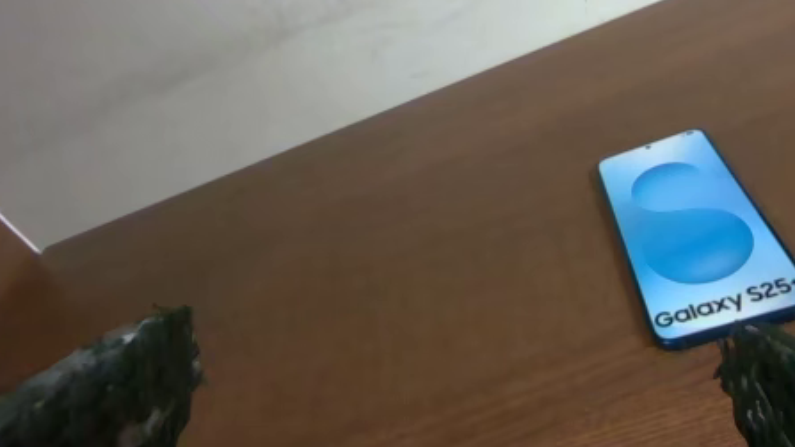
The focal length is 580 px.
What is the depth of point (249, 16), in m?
0.580
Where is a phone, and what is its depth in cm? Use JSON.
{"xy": [717, 275], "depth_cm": 28.6}
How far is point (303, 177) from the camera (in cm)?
57.7
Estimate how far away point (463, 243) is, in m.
0.395
